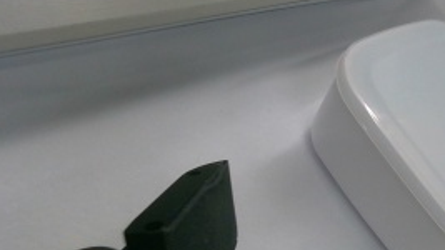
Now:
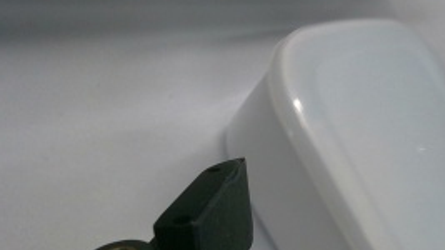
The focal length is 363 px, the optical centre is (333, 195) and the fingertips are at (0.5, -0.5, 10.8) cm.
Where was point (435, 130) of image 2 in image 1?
out of view
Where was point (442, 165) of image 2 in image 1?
out of view
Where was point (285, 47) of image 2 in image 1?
[346, 56]
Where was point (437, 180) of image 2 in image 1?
out of view
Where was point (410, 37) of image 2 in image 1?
out of view
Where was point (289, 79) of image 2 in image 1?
[352, 81]
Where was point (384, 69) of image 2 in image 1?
[428, 61]
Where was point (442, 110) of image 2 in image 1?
out of view
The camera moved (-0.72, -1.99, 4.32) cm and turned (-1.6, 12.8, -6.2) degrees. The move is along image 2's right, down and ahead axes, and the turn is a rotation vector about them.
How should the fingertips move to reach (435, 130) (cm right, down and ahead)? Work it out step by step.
Same point in image 1: out of view, so can't triangulate
Depth by eye: about 16.8 cm
Right of the camera = (x - centre x) * depth / focal length = (435 - 333) * 16.8 / 363 = 4.7 cm
Down from the camera = (y - centre y) * depth / focal length = (130 - 195) * 16.8 / 363 = -3.0 cm
Offset = (right, down, depth) - fingertips = (4.7, -3.0, 16.8) - (0.5, -0.5, 10.8) = (4.2, -2.5, 6.0) cm
Would closing now pinch that exact spot? no
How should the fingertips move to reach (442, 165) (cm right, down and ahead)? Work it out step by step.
Same point in image 1: out of view, so can't triangulate
Depth by eye: about 16.1 cm
Right of the camera = (x - centre x) * depth / focal length = (442 - 333) * 16.1 / 363 = 4.8 cm
Down from the camera = (y - centre y) * depth / focal length = (165 - 195) * 16.1 / 363 = -1.3 cm
Offset = (right, down, depth) - fingertips = (4.8, -1.3, 16.1) - (0.5, -0.5, 10.8) = (4.3, -0.8, 5.3) cm
Would closing now pinch that exact spot? no
